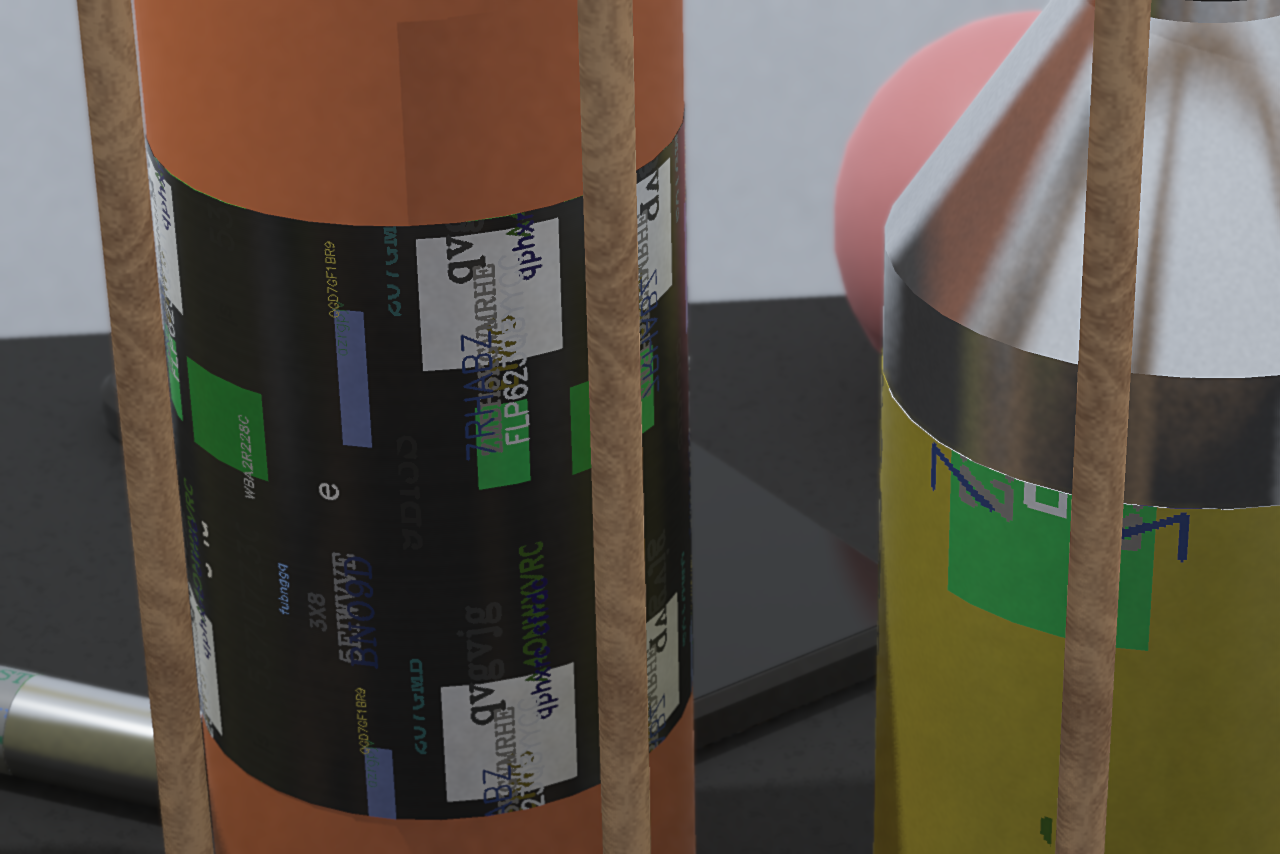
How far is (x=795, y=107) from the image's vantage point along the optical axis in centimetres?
87.3

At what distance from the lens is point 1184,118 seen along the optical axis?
1.134 feet

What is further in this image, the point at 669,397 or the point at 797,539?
the point at 797,539

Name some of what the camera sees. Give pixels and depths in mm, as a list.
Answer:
- battery [78,737]: 461 mm

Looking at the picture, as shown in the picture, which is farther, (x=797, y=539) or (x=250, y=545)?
(x=797, y=539)

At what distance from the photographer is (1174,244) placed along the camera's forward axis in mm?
345

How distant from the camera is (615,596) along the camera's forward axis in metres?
0.35

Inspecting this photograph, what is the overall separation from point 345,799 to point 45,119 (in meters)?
0.49

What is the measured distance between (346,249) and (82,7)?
0.157 feet

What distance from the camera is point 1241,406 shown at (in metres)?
0.34

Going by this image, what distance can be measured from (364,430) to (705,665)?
122 millimetres

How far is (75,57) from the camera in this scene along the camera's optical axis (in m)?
0.85

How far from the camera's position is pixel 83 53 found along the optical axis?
1.064ft

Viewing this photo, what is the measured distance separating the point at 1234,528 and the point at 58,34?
0.55 m

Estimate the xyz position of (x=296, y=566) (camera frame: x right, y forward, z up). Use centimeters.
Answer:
(-3.8, 38.1, -1.5)

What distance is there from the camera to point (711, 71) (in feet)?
2.84

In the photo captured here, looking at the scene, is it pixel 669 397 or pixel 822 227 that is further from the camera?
pixel 822 227

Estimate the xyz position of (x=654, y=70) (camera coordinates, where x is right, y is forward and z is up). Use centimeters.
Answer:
(0.2, 36.6, 3.8)
